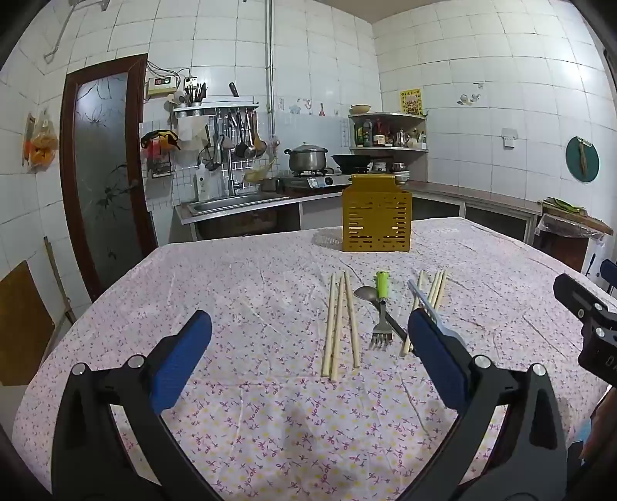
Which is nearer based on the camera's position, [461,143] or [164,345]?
[164,345]

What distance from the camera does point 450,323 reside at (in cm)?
26.3

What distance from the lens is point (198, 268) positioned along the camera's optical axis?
468 mm

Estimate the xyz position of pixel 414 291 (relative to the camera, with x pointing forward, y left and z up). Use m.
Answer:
(0.339, -0.165, -0.071)

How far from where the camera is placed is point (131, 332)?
259 millimetres

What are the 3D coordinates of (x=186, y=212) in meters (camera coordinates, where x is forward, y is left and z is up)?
(1.059, 0.597, 0.162)

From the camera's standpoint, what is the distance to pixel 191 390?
0.186 meters

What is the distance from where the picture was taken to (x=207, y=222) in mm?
1110

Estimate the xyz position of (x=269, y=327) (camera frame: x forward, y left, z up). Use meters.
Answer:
(0.292, 0.050, -0.105)

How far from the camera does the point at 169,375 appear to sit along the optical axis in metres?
0.063

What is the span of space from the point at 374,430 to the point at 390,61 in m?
2.884

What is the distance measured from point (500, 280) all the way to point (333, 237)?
16.33 inches

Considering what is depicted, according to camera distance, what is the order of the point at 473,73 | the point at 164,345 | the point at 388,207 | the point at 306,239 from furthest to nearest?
1. the point at 473,73
2. the point at 306,239
3. the point at 388,207
4. the point at 164,345

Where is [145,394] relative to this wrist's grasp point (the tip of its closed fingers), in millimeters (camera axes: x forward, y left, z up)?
(-83, 48, -9)

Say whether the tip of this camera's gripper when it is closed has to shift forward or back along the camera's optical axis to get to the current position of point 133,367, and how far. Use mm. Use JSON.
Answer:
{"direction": "back", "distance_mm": 74}

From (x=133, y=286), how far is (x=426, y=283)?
1.817 feet

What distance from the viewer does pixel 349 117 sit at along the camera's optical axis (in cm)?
200.5

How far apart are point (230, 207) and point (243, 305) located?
2.700ft

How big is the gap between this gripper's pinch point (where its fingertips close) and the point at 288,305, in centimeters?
21.5

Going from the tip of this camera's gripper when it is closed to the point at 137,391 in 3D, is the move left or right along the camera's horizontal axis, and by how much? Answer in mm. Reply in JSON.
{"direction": "left", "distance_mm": 51}

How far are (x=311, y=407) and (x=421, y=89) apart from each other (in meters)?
2.543

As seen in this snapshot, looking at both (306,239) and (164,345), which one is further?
(306,239)

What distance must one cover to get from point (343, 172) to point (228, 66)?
1204 millimetres

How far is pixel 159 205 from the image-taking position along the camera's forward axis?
133.0 cm

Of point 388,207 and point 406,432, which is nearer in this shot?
point 406,432

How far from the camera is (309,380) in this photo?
20.7 cm

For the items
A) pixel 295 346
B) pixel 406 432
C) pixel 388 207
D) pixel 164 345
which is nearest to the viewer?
pixel 164 345
